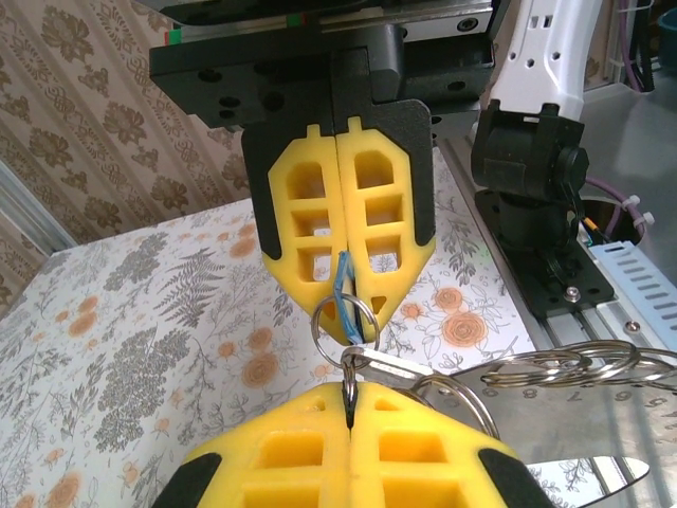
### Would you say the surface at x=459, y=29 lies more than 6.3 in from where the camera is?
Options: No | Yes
No

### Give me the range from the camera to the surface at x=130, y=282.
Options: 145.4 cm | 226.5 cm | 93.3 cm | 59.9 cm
59.9 cm

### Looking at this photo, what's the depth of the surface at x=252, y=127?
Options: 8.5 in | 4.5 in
4.5 in

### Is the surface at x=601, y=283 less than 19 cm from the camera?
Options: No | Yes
No

